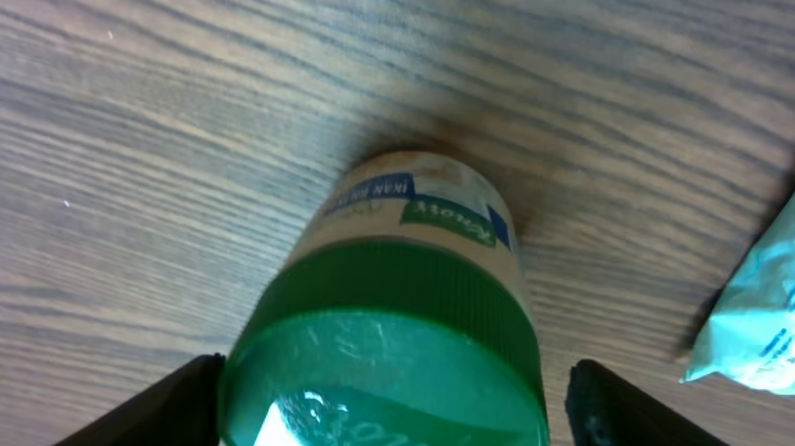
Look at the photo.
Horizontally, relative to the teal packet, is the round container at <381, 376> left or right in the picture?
left

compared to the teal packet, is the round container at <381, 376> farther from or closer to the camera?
closer

